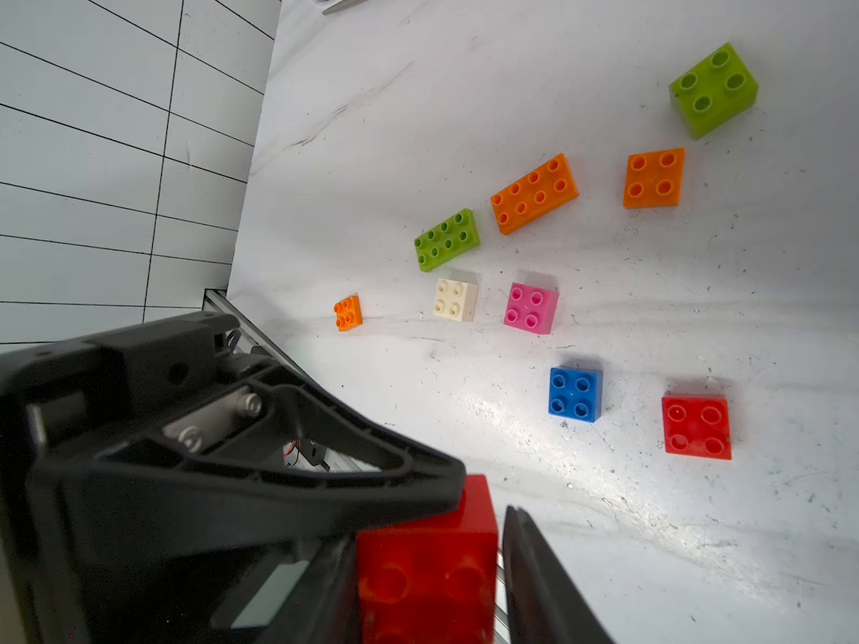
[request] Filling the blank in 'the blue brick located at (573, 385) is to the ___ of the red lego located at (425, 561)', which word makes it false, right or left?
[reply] left
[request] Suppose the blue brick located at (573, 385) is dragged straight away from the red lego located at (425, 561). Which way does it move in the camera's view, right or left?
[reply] right
